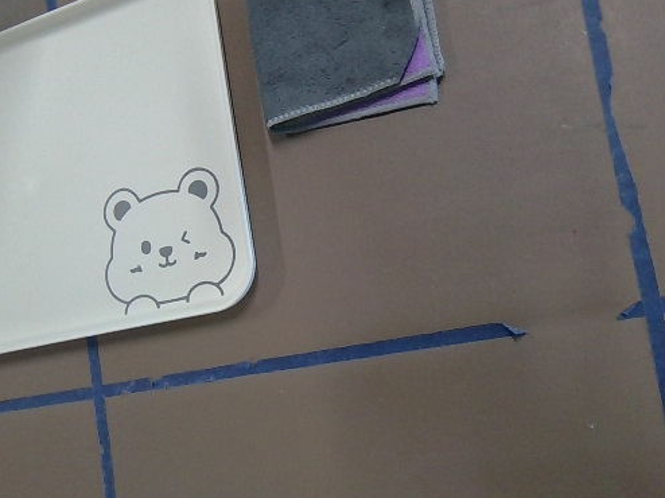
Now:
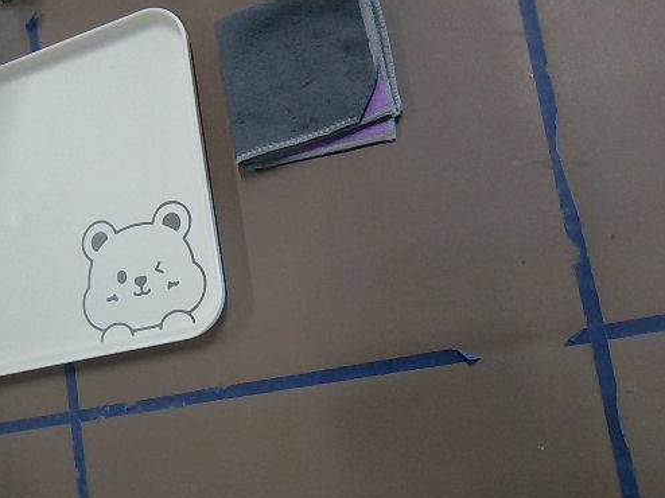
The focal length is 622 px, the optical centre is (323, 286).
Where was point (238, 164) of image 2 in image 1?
[269, 129]
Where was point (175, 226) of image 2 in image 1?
[202, 194]
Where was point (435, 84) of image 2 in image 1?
[480, 42]
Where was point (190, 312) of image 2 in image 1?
[218, 284]
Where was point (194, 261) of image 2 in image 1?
[222, 231]
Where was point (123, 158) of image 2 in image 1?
[146, 122]
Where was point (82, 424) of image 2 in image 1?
[106, 400]
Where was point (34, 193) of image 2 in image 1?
[52, 160]
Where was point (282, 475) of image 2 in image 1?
[315, 453]
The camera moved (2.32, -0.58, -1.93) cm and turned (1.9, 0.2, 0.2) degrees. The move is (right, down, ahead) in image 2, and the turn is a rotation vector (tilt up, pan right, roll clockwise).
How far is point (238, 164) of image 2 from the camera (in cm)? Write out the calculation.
Same point in image 1: (269, 129)
Lens distortion: small
With the camera's turn undone = (269, 129) rotated by (-1.9, -0.2, -0.2) degrees = (267, 151)
Parallax in x = 267 − 238 = 29 px
Pixels from centre = 267 − 323 = -56 px
Depth = (focal length × move right − pixels from centre × move ahead) ÷ parallax = (622 × 2.32 − (-56) × (-1.93)) ÷ 29 = (1443.04 − 108.08) ÷ 29 = 1334.96 ÷ 29 = 46.0 cm
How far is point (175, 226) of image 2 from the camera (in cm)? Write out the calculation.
Same point in image 1: (202, 194)
Lens distortion: small
With the camera's turn undone = (202, 194) rotated by (-1.9, -0.2, -0.2) degrees = (200, 215)
Parallax in x = 200 − 175 = 25 px
Pixels from centre = 200 − 323 = -123 px
Depth = (focal length × move right − pixels from centre × move ahead) ÷ parallax = (622 × 2.32 − (-123) × (-1.93)) ÷ 25 = (1443.04 − 237.39) ÷ 25 = 1205.65 ÷ 25 = 48.2 cm
